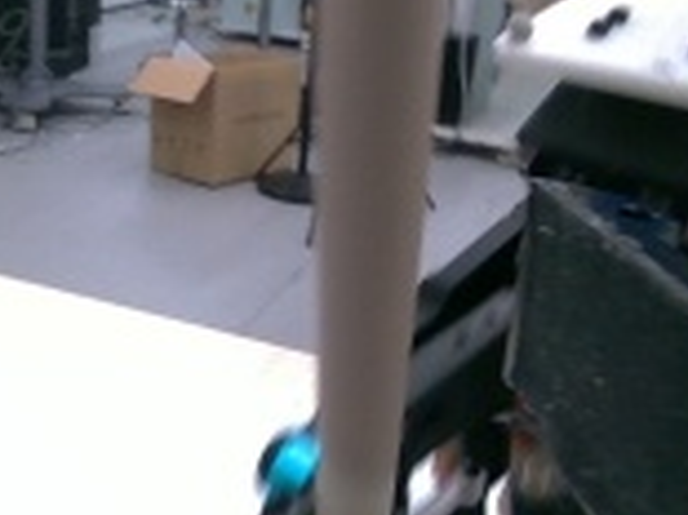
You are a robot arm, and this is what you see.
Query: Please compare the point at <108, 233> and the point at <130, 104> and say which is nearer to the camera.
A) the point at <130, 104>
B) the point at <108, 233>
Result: B) the point at <108, 233>
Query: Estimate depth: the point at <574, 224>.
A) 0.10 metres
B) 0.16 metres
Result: A) 0.10 metres
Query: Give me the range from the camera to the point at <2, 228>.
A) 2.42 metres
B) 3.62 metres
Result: A) 2.42 metres
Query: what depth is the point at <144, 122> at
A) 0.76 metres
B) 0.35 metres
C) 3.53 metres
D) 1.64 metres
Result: C) 3.53 metres
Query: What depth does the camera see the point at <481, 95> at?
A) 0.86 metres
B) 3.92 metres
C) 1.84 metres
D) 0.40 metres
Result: B) 3.92 metres
